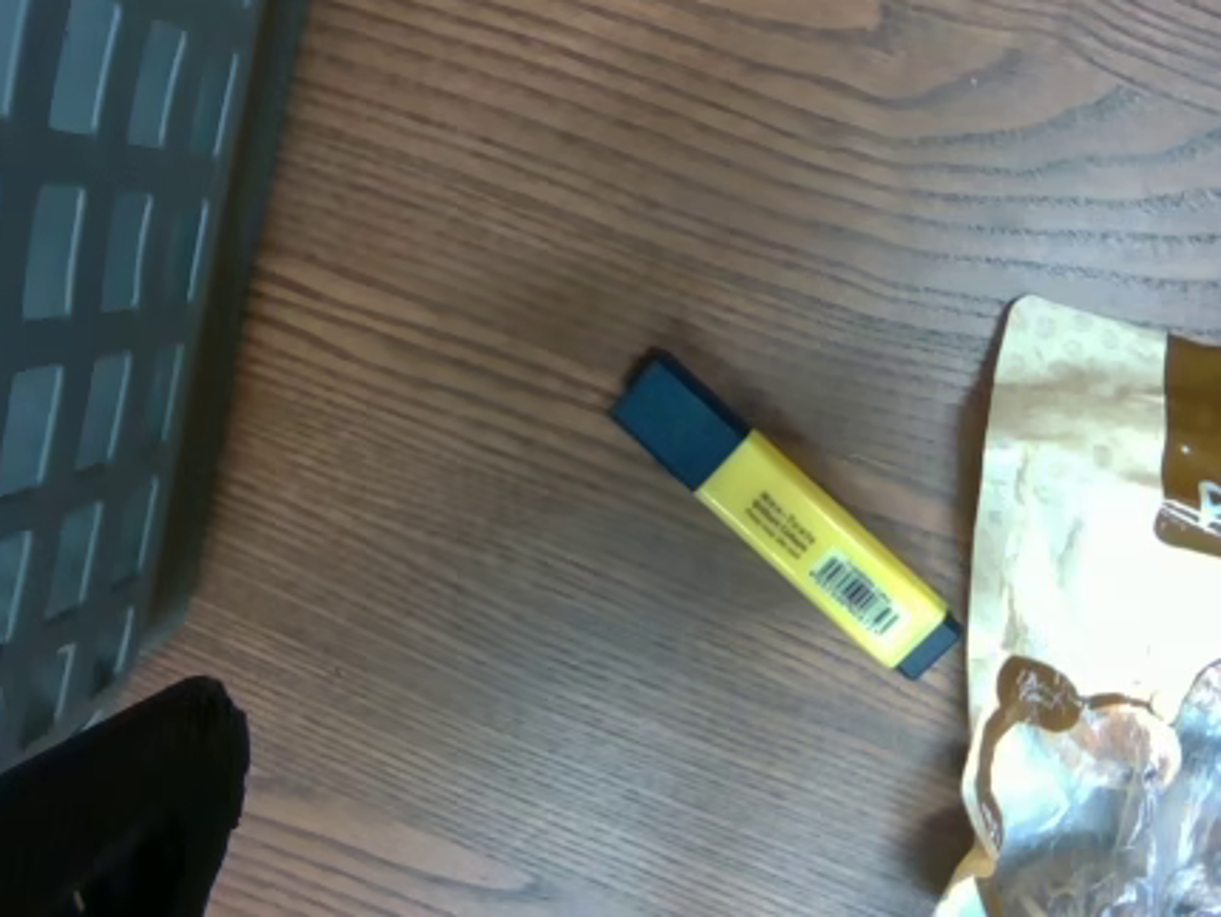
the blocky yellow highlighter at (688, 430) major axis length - 4.5 inches
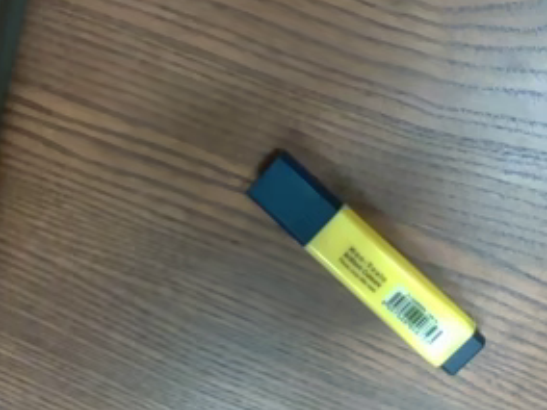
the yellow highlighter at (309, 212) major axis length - 4.5 inches
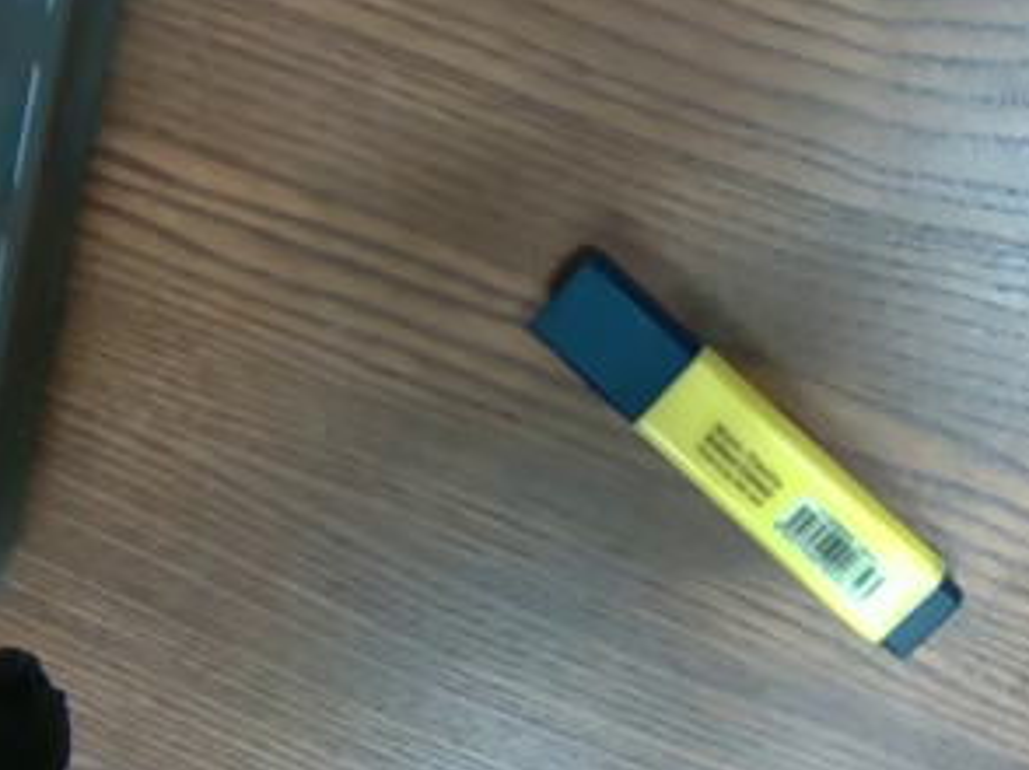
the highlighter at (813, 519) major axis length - 4.5 inches
